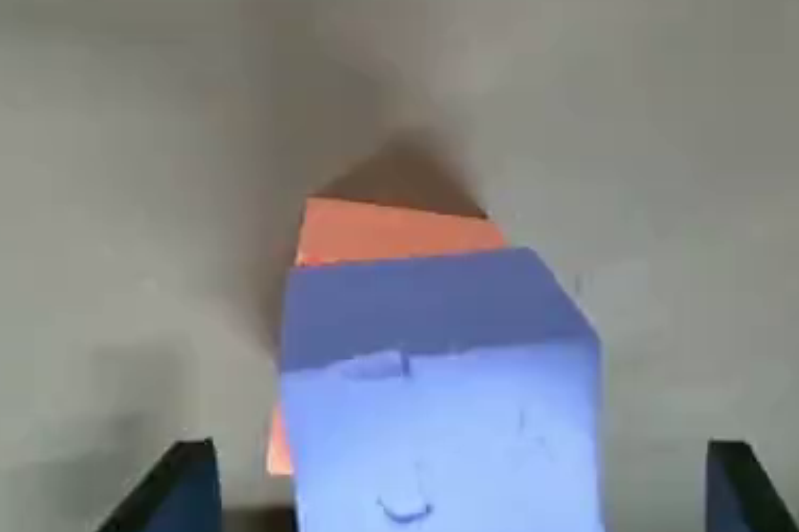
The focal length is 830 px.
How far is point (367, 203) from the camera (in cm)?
26.1
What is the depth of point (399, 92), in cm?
25.6
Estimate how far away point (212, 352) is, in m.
0.259
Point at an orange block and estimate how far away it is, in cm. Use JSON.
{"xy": [344, 230], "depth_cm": 24.8}
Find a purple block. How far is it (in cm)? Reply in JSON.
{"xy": [442, 377], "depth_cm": 14.4}
